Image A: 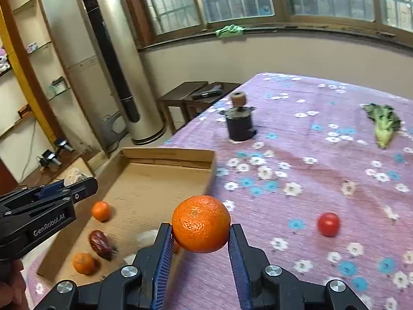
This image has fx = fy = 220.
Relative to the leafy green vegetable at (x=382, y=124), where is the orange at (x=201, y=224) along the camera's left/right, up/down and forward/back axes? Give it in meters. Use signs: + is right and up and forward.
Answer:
(-0.386, -0.129, -0.225)
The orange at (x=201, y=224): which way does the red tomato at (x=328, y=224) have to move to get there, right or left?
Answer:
left
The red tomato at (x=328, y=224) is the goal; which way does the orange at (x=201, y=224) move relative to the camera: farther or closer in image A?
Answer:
farther
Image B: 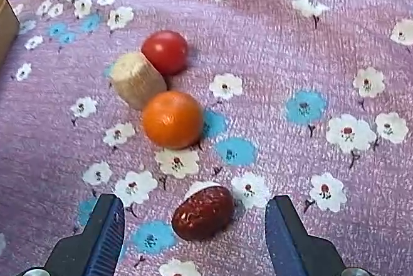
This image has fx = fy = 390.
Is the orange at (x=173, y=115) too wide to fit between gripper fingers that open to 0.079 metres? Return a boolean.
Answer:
false
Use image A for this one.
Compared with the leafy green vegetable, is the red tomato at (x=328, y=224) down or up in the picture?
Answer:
down
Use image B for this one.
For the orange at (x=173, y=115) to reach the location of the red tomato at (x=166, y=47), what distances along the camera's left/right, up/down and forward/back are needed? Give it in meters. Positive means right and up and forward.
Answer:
(-0.007, 0.043, 0.041)
